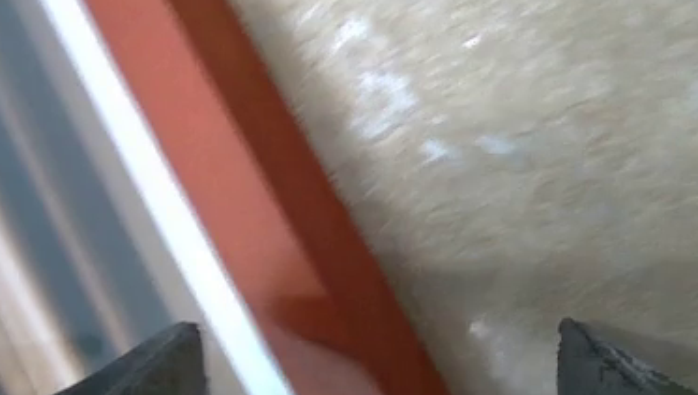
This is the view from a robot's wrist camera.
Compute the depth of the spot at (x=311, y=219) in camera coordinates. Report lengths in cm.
15.9
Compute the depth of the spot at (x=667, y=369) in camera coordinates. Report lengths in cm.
14.1
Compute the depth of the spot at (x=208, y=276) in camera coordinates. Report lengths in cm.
17.8
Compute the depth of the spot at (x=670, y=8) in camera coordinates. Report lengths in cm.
12.9
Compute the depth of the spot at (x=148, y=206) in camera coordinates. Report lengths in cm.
18.3
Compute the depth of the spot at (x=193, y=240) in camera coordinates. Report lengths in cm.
17.8
